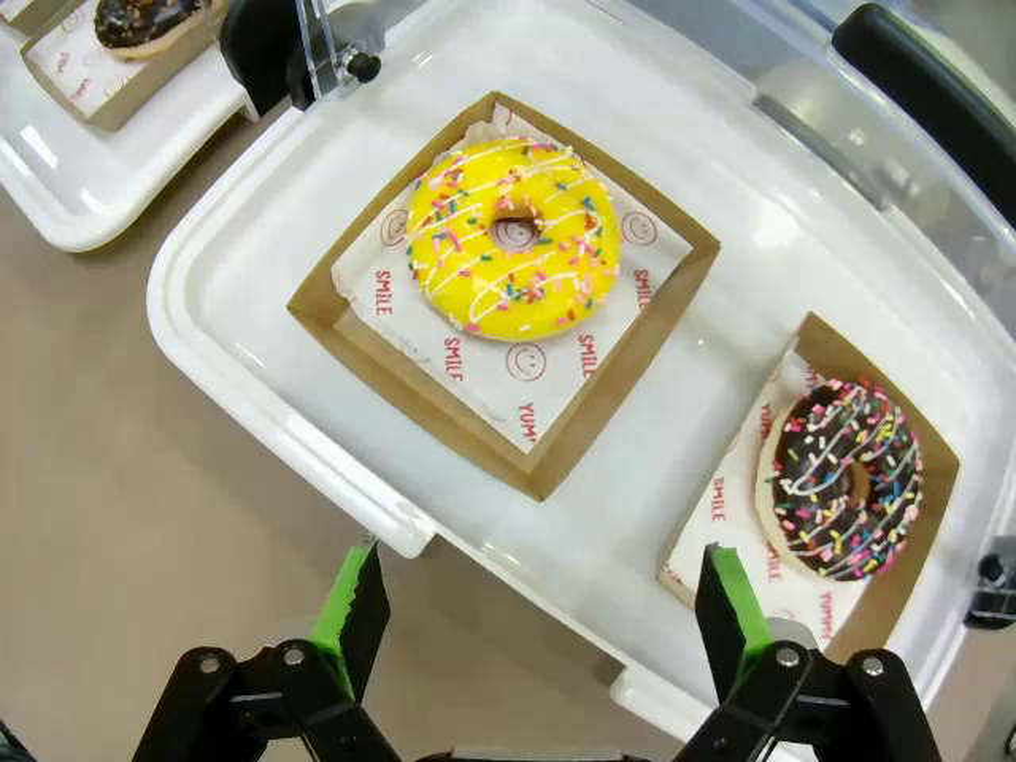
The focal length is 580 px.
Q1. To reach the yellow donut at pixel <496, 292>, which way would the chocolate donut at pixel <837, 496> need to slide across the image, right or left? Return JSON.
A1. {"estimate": "left"}

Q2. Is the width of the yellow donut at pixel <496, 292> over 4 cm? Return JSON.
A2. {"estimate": true}

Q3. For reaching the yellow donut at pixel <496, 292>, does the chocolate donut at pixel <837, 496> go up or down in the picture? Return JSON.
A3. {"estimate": "up"}

